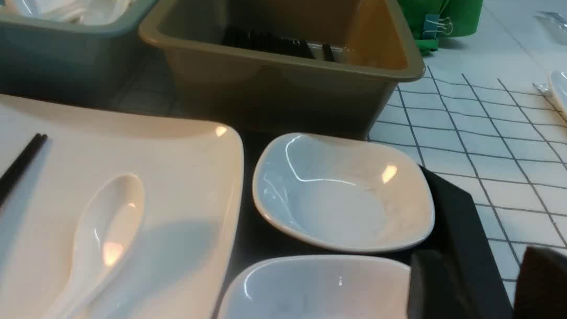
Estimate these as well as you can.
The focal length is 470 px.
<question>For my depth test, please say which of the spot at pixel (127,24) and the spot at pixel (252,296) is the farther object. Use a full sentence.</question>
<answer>Between the spot at pixel (127,24) and the spot at pixel (252,296), the greater distance from the camera belongs to the spot at pixel (127,24).</answer>
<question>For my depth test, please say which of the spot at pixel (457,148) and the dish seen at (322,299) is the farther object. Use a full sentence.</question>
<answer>Between the spot at pixel (457,148) and the dish seen at (322,299), the greater distance from the camera belongs to the spot at pixel (457,148).</answer>
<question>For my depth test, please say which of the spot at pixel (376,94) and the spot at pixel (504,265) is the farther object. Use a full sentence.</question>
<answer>Between the spot at pixel (376,94) and the spot at pixel (504,265), the greater distance from the camera belongs to the spot at pixel (376,94).</answer>
